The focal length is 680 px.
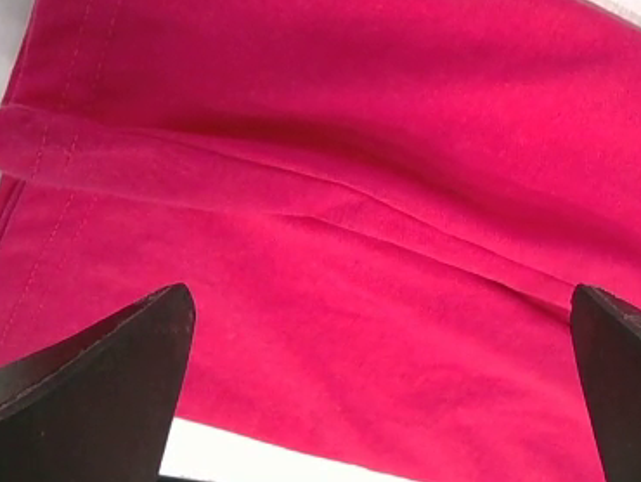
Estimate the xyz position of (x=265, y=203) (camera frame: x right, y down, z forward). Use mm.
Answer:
(-17, -11, 211)

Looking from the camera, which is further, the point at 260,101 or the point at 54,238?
the point at 54,238

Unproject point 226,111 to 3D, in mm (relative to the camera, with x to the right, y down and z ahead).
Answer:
(-28, -39, 207)

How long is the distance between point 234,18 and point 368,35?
0.128 ft

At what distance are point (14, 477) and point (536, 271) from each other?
20.5 centimetres

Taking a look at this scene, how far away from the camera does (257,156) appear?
20.4 cm

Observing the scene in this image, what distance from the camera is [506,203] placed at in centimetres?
23.4

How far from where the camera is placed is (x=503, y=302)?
0.254 metres

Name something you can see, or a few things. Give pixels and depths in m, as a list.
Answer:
- sewn hem [90, 19]: 0.191 m

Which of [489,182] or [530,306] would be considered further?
[530,306]

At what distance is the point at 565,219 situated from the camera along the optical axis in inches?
9.45

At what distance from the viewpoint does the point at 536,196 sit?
0.234m

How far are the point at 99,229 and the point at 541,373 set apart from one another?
182mm

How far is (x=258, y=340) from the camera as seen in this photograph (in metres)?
0.261

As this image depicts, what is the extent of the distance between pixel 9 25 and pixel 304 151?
90 mm

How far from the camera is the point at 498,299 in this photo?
25.3cm

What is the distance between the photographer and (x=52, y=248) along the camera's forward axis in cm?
23.5

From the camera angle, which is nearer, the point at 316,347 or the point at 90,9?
the point at 90,9
